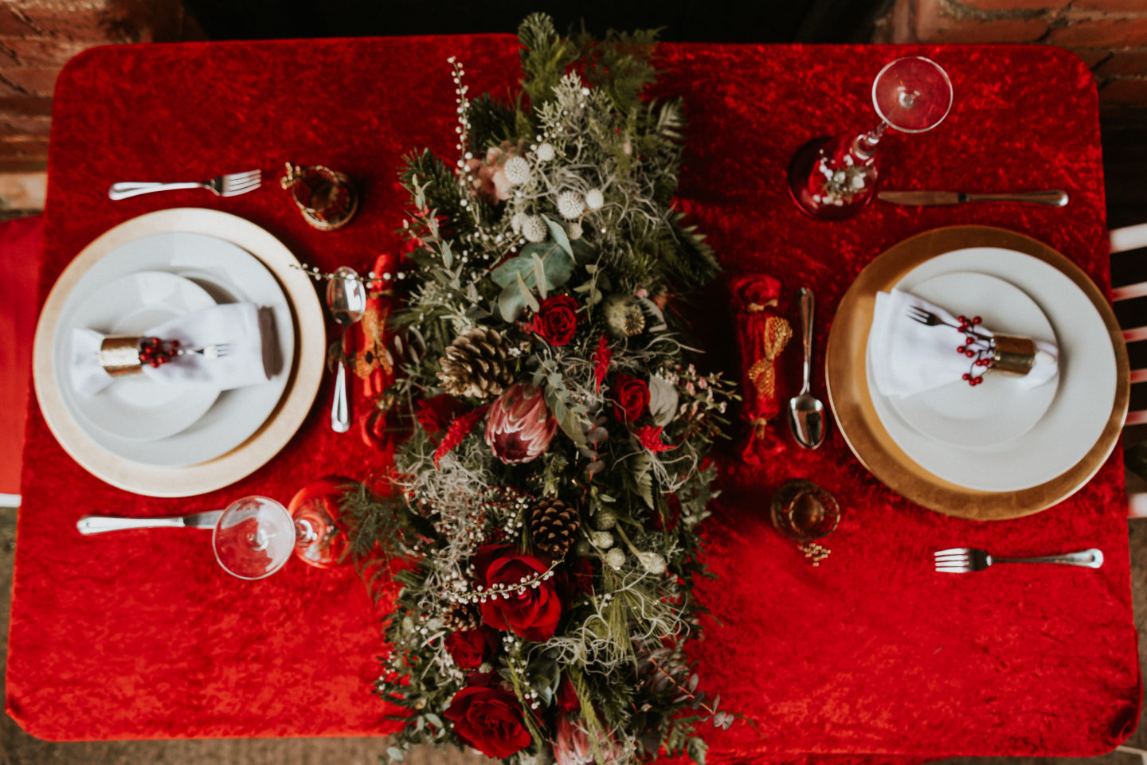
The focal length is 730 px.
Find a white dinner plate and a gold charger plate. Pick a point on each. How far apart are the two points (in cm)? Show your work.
White dinner plate: pixel (1068, 400), depth: about 79.6 cm
Gold charger plate: pixel (875, 432), depth: about 80.5 cm
Gap in the image plane: about 20.9 cm
Depth gap = 80.5 - 79.6 = 0.9 cm
Total distance = sqrt(gap in the image plane^2 + depth gap^2) = sqrt(20.9^2 + 0.9^2) = 20.9 cm
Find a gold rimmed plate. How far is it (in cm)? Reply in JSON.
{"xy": [1051, 435], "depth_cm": 79.4}
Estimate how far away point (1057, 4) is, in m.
0.970
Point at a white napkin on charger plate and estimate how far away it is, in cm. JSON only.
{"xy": [190, 335], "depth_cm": 79.1}
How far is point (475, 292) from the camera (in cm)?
68.6
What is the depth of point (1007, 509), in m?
0.801
